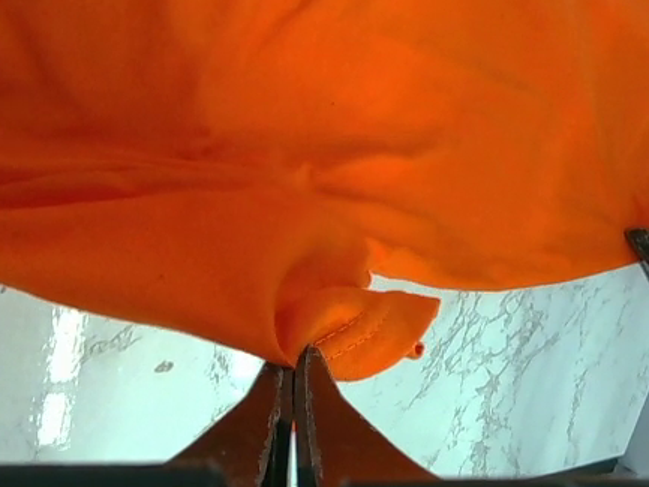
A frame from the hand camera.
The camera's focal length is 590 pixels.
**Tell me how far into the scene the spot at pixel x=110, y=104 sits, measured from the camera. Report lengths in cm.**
25.5 centimeters

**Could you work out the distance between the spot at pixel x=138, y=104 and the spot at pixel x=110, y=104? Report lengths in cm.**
1.3 centimeters

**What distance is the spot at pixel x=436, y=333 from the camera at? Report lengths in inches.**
17.7 inches

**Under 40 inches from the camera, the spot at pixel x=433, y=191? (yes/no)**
yes

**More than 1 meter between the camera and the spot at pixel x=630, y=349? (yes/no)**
no

